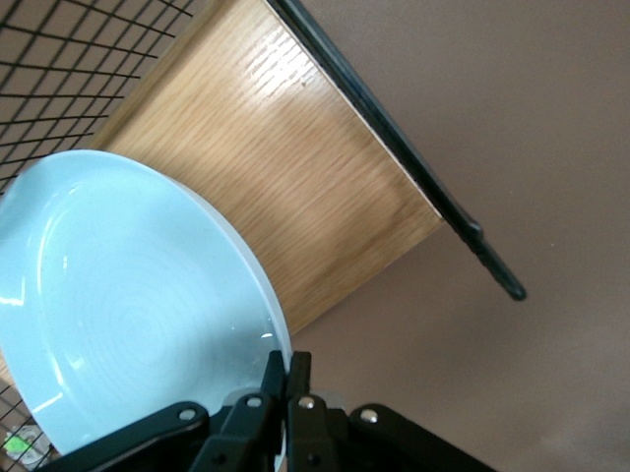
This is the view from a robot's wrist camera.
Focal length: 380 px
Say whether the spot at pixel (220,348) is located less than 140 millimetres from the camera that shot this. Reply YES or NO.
NO.
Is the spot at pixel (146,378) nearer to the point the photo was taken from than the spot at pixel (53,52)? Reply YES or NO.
YES.
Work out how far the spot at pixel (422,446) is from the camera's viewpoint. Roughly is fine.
97 millimetres.
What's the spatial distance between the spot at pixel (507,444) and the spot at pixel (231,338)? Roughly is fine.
426 millimetres.
